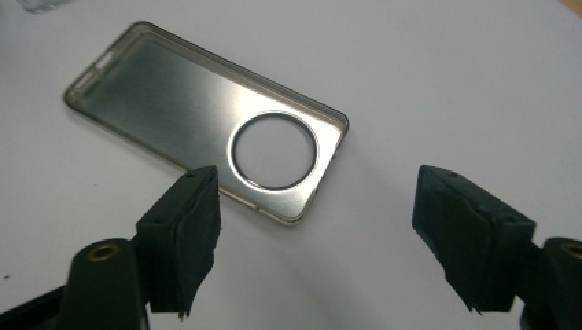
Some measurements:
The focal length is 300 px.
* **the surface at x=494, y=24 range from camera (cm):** 24.8
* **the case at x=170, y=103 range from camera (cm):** 19.6
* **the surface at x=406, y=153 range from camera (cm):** 19.8
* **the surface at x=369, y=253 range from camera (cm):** 17.2
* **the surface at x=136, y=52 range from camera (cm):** 20.7
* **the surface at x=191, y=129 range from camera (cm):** 19.1
